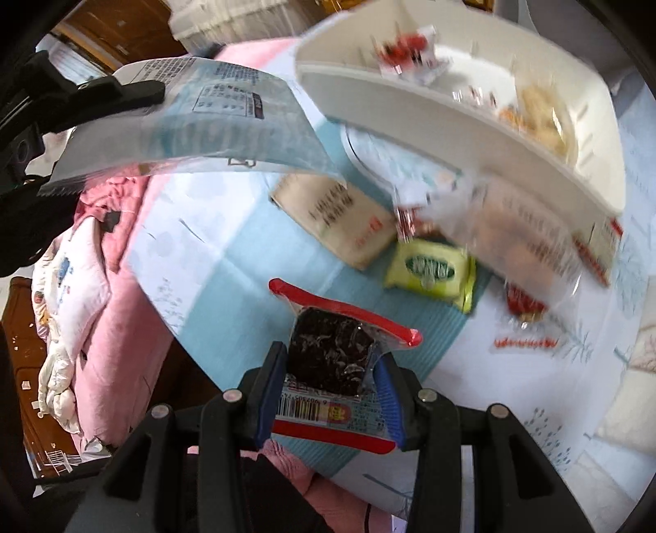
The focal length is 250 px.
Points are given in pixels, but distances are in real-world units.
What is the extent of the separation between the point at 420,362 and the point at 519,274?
0.10 meters

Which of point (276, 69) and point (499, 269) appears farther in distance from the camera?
point (276, 69)

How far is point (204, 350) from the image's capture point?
240 mm

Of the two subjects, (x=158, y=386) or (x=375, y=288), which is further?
(x=158, y=386)

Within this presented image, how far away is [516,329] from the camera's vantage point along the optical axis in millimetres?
162

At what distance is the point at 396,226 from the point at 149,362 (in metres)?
0.88

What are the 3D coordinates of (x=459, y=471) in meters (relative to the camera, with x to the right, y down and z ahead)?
(0.032, 0.047, 0.043)

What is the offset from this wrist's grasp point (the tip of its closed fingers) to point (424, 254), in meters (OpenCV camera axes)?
(0.070, -0.057, 0.048)

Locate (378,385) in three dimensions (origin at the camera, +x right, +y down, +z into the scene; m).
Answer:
(0.022, 0.045, 0.103)

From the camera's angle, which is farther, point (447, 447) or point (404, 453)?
point (404, 453)

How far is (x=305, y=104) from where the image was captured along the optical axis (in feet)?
0.84

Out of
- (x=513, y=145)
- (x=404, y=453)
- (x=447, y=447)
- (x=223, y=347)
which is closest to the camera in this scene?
(x=447, y=447)

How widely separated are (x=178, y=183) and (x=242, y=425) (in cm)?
35.7

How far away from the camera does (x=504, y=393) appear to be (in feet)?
0.51

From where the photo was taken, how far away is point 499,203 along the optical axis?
4.43 inches

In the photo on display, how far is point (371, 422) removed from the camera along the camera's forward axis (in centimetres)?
11.2

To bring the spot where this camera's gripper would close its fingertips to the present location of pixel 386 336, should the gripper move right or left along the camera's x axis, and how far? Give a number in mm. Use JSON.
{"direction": "right", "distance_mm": 26}

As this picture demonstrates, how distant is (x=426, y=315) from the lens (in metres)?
0.19

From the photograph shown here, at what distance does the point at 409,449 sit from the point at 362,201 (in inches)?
7.24

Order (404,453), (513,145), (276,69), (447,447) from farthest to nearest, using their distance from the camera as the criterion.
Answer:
(276,69)
(404,453)
(513,145)
(447,447)

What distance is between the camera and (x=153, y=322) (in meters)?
0.63

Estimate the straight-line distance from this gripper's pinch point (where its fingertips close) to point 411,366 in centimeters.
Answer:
8.9

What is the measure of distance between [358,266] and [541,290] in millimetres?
136

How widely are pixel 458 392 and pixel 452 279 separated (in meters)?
0.09

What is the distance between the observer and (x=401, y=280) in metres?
0.18

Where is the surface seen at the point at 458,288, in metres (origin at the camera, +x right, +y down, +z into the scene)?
(0.095, 0.004, 0.167)

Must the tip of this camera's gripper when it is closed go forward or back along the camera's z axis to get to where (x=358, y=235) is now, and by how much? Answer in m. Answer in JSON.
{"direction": "forward", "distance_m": 0.068}
